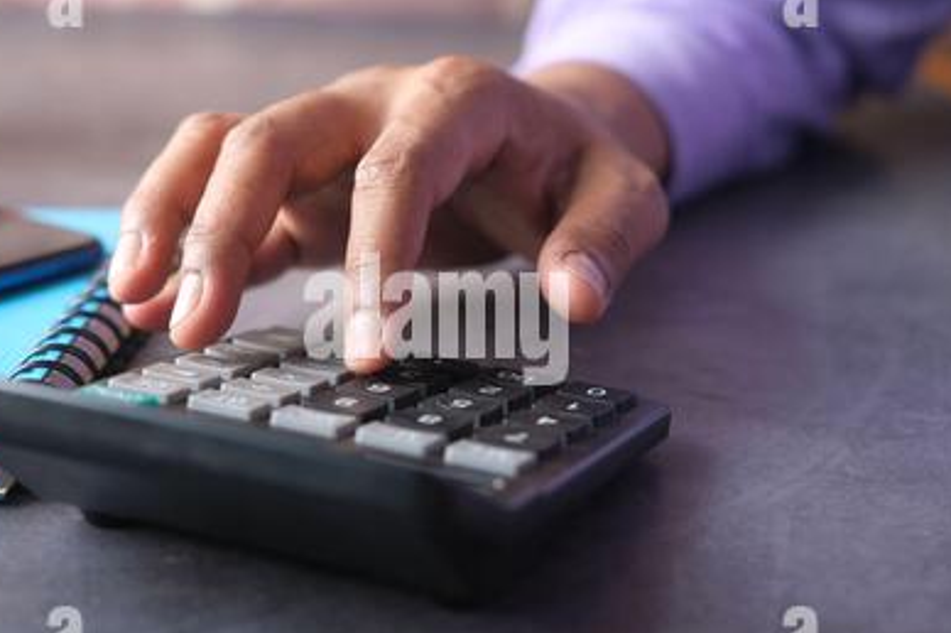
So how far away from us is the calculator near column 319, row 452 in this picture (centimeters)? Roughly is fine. 35 cm
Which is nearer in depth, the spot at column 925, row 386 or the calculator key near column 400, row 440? the calculator key near column 400, row 440
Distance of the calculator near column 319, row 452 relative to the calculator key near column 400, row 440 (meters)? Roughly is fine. 0.03 m
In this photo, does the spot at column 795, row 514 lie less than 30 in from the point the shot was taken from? yes
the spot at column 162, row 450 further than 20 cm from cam yes
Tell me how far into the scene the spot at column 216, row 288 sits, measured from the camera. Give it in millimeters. 440 mm
